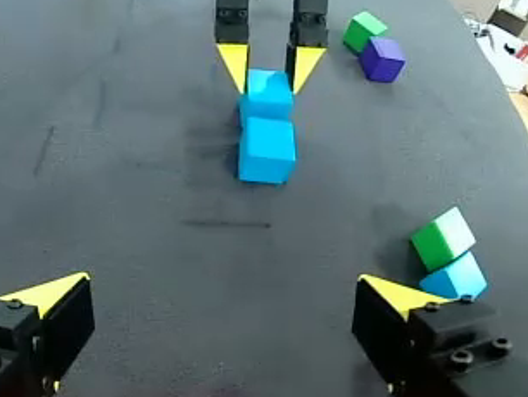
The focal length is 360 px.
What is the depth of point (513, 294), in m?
0.209
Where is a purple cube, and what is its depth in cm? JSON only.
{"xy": [383, 57], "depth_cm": 29.4}
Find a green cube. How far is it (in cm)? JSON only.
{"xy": [444, 239], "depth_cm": 20.1}
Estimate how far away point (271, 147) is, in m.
0.222
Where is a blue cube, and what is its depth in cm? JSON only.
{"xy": [268, 144], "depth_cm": 22.3}
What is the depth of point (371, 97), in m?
0.306
